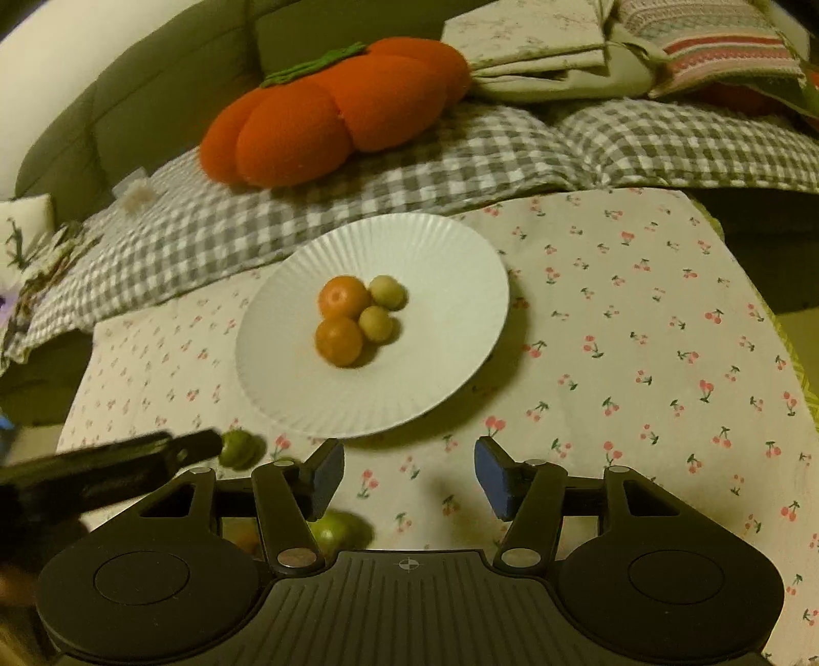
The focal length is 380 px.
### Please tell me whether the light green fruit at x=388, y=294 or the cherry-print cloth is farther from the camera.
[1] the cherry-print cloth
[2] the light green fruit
[2] the light green fruit

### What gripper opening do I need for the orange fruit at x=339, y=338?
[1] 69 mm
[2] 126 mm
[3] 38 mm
[3] 38 mm

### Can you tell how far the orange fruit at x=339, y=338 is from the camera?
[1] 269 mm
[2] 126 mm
[1] 269 mm

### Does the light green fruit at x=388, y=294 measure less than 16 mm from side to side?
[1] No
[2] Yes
[1] No

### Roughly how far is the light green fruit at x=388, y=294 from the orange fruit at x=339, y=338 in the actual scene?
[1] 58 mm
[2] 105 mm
[1] 58 mm

